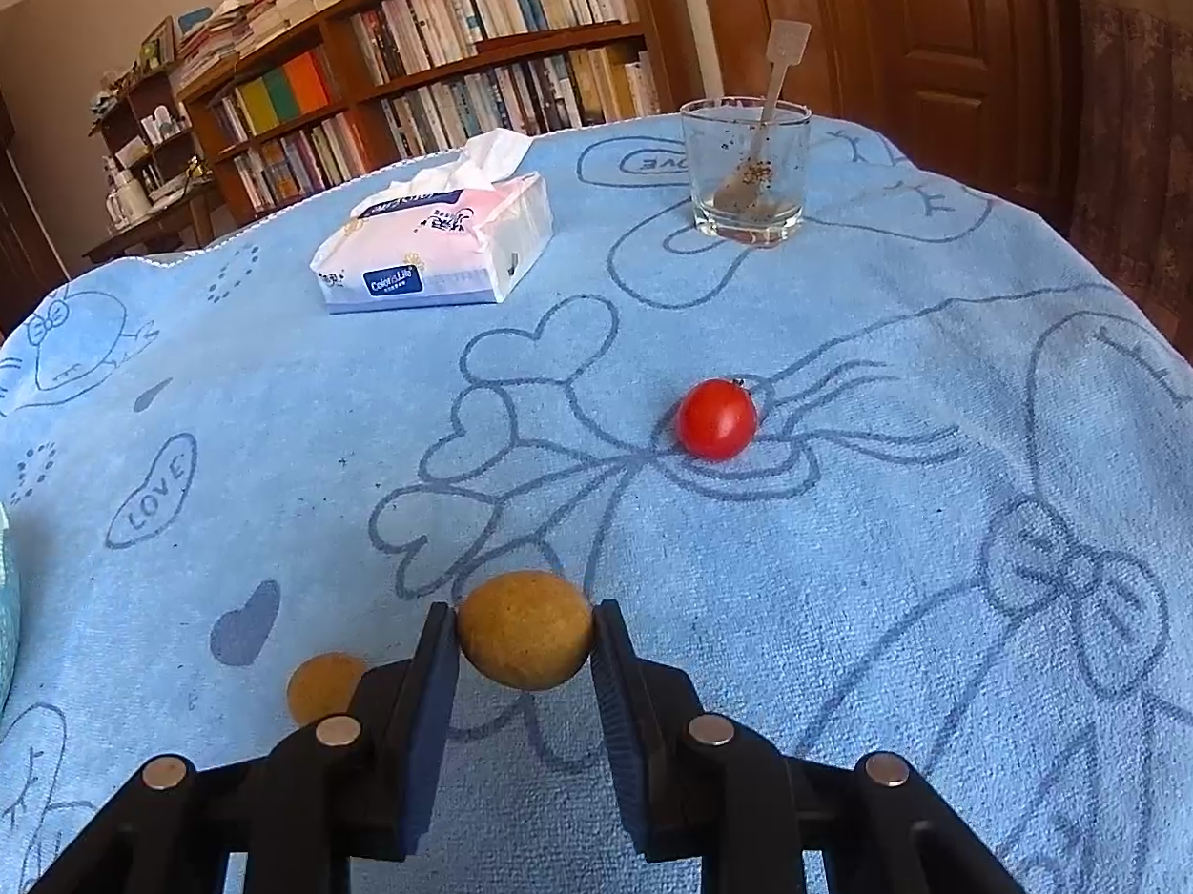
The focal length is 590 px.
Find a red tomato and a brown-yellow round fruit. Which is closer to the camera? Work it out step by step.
Red tomato: pixel (717, 415), depth ≈ 18.5 cm
Brown-yellow round fruit: pixel (526, 625), depth ≈ 10.9 cm
Compare the depths: 10.9 < 18.5
Closer: brown-yellow round fruit
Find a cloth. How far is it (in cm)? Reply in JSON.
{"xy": [993, 544], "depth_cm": 13.9}
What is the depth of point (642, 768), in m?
0.073
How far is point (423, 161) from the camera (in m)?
0.469
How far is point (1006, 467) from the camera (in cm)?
14.8
